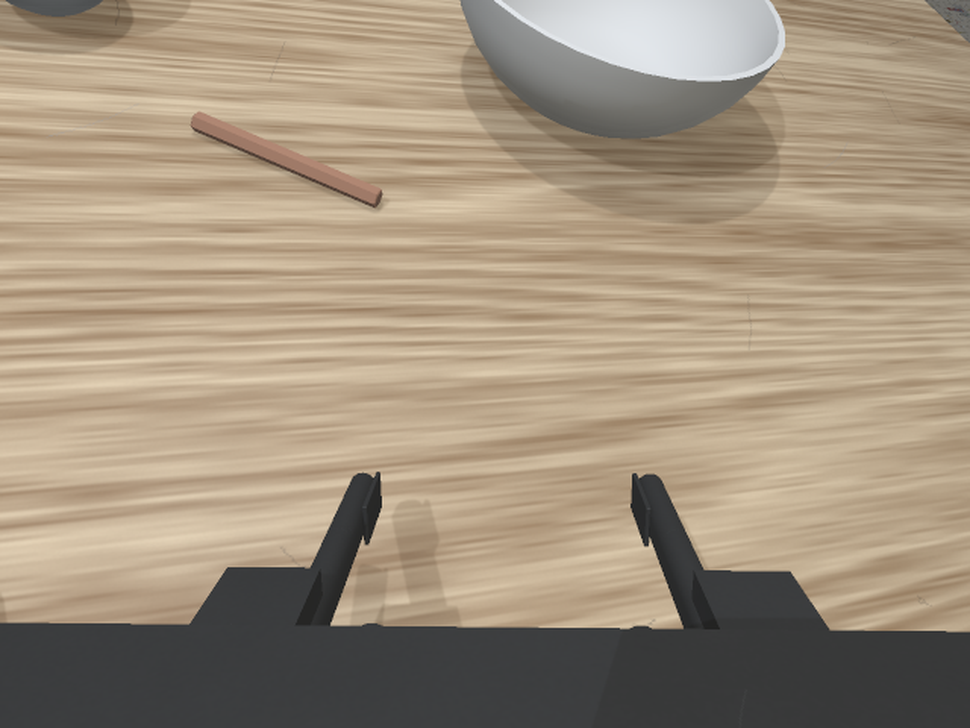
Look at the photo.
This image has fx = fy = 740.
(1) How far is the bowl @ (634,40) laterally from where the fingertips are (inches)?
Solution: right by 2.5
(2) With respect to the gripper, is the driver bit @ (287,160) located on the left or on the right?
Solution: left
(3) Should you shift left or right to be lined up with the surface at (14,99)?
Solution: left
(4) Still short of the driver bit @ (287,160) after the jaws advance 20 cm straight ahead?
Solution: no
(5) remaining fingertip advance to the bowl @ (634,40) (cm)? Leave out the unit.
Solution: 24.1
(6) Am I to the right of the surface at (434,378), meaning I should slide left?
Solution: yes
